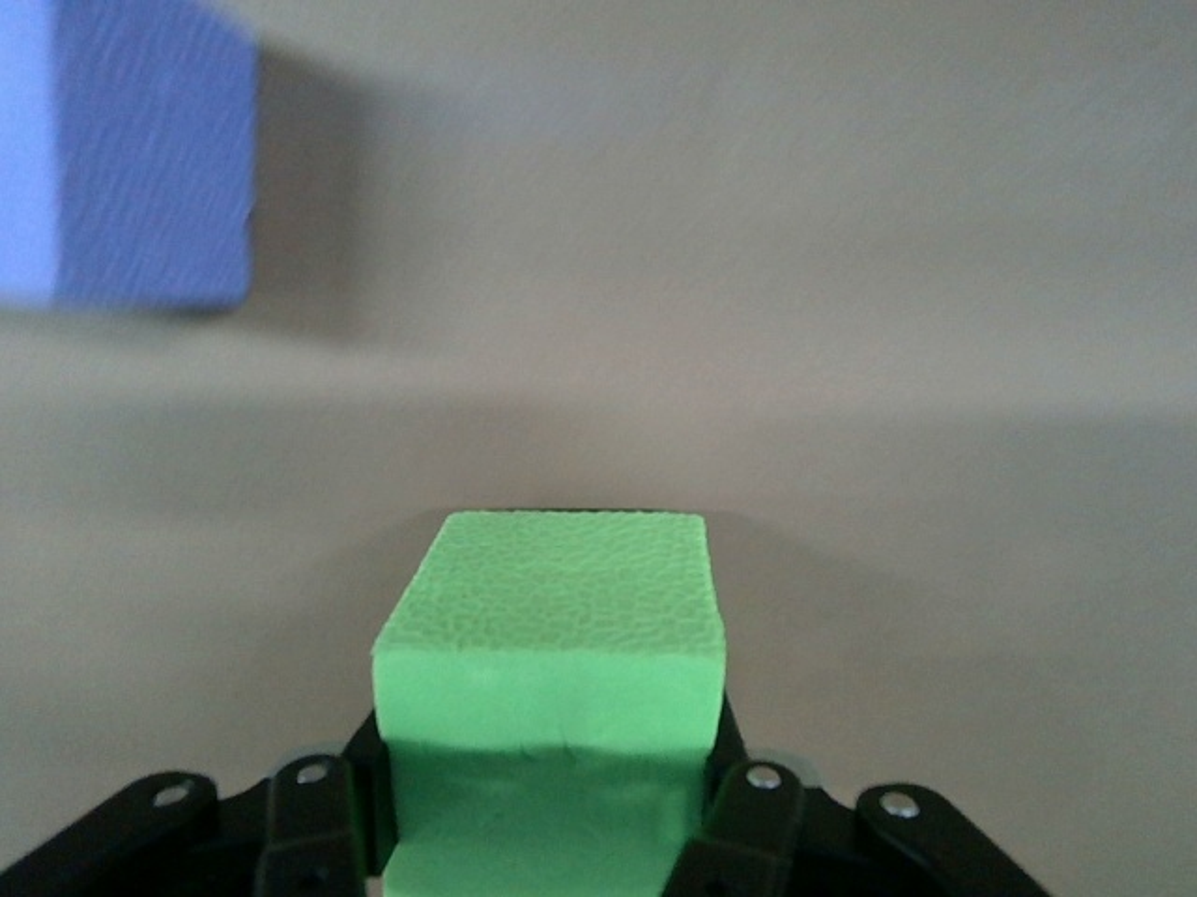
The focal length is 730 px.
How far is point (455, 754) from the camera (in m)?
0.119
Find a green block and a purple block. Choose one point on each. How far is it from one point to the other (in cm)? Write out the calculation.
Green block: pixel (550, 649), depth ≈ 11.5 cm
Purple block: pixel (126, 94), depth ≈ 11.9 cm
Offset across the image ≈ 11.5 cm
Depth offset = 11.9 - 11.5 = 0.4 cm
Distance = sqrt(offset across the image^2 + depth offset^2) = sqrt(11.5^2 + 0.4^2) = 11.5 cm
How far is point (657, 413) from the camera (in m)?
0.174
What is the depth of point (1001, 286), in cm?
16.5
